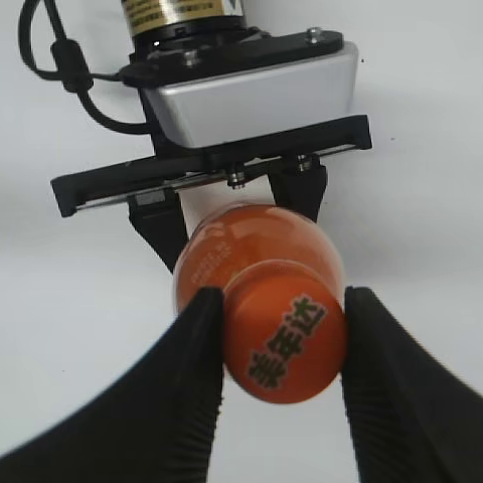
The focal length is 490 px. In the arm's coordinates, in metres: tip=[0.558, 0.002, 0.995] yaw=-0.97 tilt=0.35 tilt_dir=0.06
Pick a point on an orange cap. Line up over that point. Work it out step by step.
Orange cap: pixel (286, 332)
Spot straight below the gripper: (285, 326)
Error right in the image ≈ -0.003 m
Error up in the image ≈ 0.004 m
Image right, in the arm's axes = (cos(yaw), sin(yaw)) = (cos(-0.97), sin(-0.97)) = (0.565, -0.825)
Image up, in the arm's axes = (-sin(yaw), cos(yaw)) = (0.825, 0.565)
Move = error right · image right + error up · image up = -0.003 · (0.565, -0.825) + 0.004 · (0.825, 0.565) = (0.002, 0.005) m
Goal = tip + move = (0.558, 0.002) + (0.002, 0.005) = (0.560, 0.007) m
Distance to move = √(0.002² + 0.005²) = 0.005 m
Already lined up (within 0.02 m)? 0.005 < 0.02, so yes
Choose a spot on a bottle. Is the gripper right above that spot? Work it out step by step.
Bottle: pixel (275, 266)
Spot straight below the gripper: (285, 326)
Error right in the image ≈ -0.004 m
Error up in the image ≈ 0.016 m
Image right, in the arm's axes = (cos(yaw), sin(yaw)) = (cos(-0.97), sin(-0.97)) = (0.565, -0.825)
Image up, in the arm's axes = (-sin(yaw), cos(yaw)) = (0.825, 0.565)
Move = error right · image right + error up · image up = -0.004 · (0.565, -0.825) + 0.016 · (0.825, 0.565) = (0.011, 0.012) m
Goal = tip + move = (0.558, 0.002) + (0.011, 0.012) = (0.569, 0.014) m
Distance to move = √(0.011² + 0.012²) = 0.016 m
Lined up (within 0.02 m)? 0.016 < 0.02, so yes
